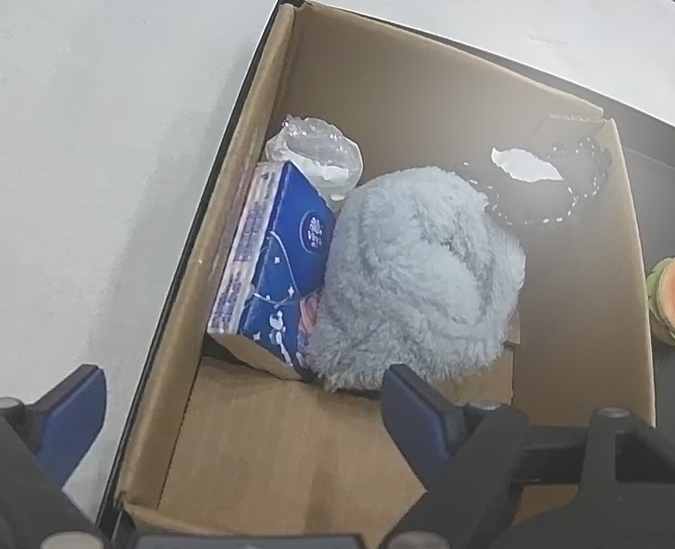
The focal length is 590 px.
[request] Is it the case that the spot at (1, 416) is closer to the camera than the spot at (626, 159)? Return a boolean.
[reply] true
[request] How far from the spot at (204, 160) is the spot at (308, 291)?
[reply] I'd say 0.114 m.
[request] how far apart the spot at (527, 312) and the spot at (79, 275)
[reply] Straight line: 0.203 m.
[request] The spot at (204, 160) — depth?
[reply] I'd estimate 0.295 m.
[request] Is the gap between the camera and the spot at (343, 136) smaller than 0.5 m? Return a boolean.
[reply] true
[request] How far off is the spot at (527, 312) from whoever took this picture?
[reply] Depth: 0.264 m.
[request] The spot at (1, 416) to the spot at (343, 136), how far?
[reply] ~0.191 m
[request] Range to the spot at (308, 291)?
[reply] The camera is 0.221 m from the spot at (308, 291).
